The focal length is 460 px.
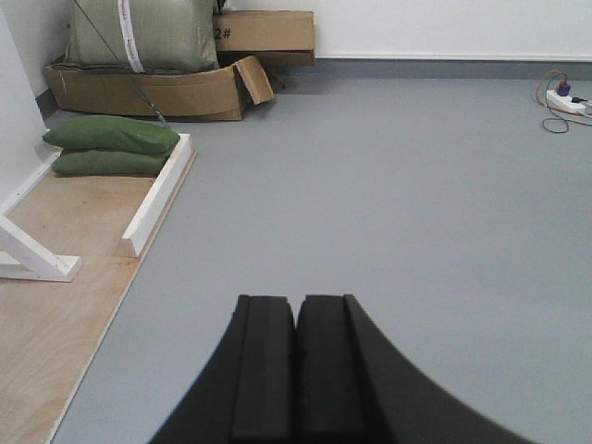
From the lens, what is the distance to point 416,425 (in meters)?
0.081

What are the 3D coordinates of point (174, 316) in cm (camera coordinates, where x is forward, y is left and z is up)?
(125.4, 33.2, -29.8)

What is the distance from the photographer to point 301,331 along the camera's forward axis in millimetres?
126

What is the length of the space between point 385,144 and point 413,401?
1948 millimetres

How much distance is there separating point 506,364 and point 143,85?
1.784 m

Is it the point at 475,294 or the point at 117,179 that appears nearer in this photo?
the point at 475,294

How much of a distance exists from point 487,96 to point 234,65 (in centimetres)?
127.6

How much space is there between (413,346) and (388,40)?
1799 mm

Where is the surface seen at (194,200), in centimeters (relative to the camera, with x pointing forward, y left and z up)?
(167.8, 37.1, 2.7)

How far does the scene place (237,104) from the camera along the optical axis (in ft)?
7.013

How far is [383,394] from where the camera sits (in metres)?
0.092

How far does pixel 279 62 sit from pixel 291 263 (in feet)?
4.163

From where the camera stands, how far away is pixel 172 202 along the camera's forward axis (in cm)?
167.2

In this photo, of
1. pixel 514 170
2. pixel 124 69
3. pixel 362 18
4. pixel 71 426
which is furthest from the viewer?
pixel 362 18

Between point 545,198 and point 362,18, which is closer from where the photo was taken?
point 545,198

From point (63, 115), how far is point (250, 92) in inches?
37.10

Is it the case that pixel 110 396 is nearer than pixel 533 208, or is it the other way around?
pixel 110 396

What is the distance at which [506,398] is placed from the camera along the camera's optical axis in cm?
105.3

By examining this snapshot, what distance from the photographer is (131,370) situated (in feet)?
3.686

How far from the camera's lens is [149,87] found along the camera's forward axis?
2068mm

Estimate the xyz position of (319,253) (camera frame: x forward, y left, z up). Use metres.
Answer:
(1.441, -0.073, -0.146)

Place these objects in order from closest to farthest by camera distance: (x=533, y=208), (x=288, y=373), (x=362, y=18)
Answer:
(x=288, y=373) < (x=533, y=208) < (x=362, y=18)

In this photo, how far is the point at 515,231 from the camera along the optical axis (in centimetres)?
151.6
